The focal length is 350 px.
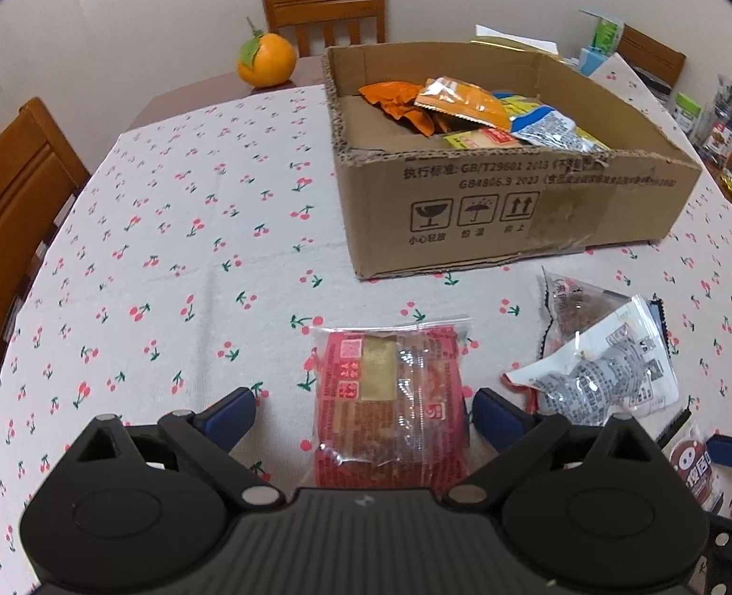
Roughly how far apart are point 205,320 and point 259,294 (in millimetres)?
34

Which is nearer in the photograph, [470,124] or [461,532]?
[461,532]

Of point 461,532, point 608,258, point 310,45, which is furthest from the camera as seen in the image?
point 310,45

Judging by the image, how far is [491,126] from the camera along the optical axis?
229 millimetres

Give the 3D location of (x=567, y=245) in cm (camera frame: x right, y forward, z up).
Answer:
(12.7, 19.5, 3.3)

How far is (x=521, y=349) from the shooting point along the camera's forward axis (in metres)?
0.167

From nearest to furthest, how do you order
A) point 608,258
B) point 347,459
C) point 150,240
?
point 347,459
point 608,258
point 150,240

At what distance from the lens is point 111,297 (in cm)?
19.8

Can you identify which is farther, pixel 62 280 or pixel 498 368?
pixel 62 280

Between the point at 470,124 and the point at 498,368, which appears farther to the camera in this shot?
the point at 470,124

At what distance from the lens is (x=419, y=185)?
0.145 m

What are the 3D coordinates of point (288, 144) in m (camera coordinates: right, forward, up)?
(-0.069, 0.293, 0.138)

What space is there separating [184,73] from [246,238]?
1.170 meters

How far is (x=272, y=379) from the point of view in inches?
6.42

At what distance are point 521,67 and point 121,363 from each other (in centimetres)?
46.4

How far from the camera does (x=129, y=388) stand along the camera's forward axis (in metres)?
0.159

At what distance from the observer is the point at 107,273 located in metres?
0.212

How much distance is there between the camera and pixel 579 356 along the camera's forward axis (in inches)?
5.60

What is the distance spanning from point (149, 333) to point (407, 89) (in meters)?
0.286

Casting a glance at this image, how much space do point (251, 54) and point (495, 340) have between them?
17.02 inches

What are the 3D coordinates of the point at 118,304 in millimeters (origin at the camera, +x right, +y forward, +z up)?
(-166, 194, -4)

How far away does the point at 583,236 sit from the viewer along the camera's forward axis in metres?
0.189

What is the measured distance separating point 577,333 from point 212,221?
24.1cm
